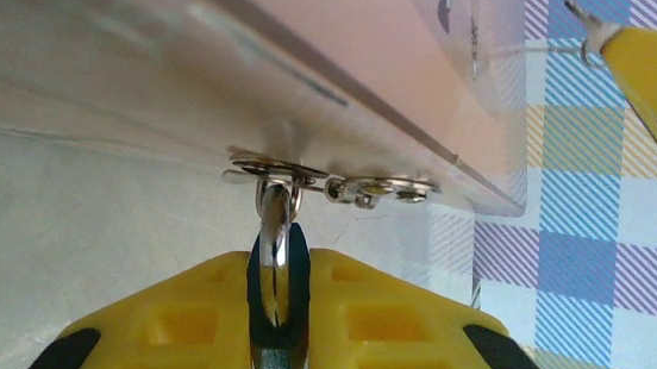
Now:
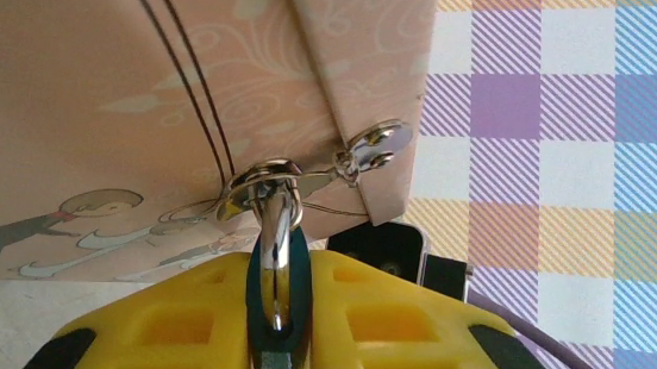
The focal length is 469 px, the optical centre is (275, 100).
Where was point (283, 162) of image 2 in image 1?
moved
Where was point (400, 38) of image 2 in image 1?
moved
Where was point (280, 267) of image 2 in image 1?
moved
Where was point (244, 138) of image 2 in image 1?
moved
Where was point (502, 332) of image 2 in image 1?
on the gripper
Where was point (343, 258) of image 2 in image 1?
on the gripper
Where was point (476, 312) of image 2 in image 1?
on the gripper
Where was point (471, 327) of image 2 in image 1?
on the gripper
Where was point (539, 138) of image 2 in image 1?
out of view
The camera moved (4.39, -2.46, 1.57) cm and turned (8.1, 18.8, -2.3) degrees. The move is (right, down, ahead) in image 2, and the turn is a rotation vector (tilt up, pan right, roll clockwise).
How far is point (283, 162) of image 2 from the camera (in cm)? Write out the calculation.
Same point in image 1: it moved, so can't triangulate
Depth ≈ 9.4 cm
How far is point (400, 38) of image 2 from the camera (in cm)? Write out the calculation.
Same point in image 1: it moved, so can't triangulate
Depth ≈ 6.8 cm
